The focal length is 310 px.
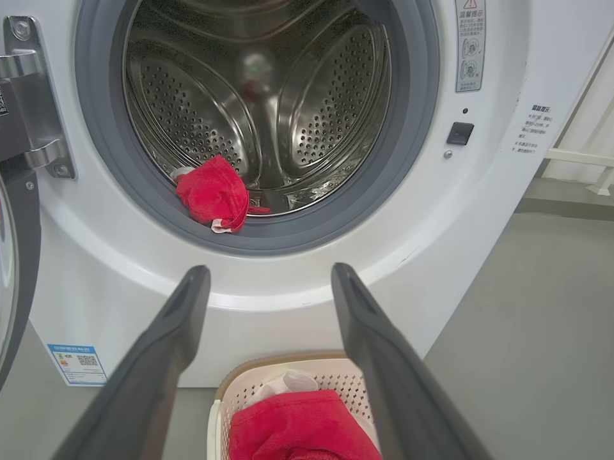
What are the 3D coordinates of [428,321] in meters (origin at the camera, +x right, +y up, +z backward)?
(0.177, -0.134, -0.482)

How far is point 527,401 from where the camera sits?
0.63 m

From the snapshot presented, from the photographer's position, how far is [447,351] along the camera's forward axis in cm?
70.0

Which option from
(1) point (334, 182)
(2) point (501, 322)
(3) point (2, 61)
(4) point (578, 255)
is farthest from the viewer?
(4) point (578, 255)

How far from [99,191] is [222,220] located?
138 millimetres

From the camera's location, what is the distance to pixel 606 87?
49.27 inches

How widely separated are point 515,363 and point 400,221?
53.9 cm

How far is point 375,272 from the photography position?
1.368ft

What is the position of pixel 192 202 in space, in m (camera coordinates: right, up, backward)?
(-0.139, 0.033, -0.363)

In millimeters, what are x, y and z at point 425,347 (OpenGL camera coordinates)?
(187, -188, -524)

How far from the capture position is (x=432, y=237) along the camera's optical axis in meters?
0.39

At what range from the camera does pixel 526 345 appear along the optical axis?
0.75 metres

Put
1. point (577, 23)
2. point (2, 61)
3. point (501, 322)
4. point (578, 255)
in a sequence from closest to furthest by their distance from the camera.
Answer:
point (2, 61) < point (577, 23) < point (501, 322) < point (578, 255)

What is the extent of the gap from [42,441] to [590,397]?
39.10 inches

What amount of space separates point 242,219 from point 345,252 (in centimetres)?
13.7

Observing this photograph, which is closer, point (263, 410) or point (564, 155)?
point (263, 410)

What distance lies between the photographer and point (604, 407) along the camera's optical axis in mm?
643

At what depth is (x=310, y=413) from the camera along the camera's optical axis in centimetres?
44.6

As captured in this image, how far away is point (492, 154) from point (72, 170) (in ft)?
1.43

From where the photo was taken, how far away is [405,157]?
1.123 ft

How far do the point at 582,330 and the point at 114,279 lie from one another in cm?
103.4

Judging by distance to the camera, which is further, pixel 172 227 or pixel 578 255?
pixel 578 255

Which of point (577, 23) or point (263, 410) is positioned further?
point (263, 410)
